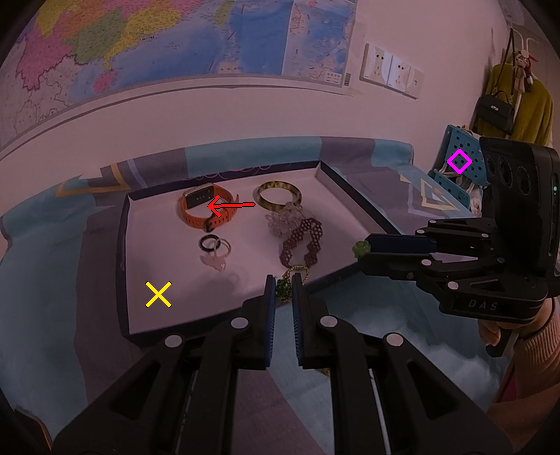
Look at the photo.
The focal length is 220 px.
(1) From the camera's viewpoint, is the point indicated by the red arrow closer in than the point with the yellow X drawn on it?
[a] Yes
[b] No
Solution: [b]
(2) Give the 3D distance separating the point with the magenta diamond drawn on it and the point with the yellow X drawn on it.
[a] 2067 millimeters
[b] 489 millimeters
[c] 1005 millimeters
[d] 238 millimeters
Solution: [c]
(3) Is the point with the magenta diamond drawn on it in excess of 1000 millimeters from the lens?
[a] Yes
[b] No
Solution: [b]
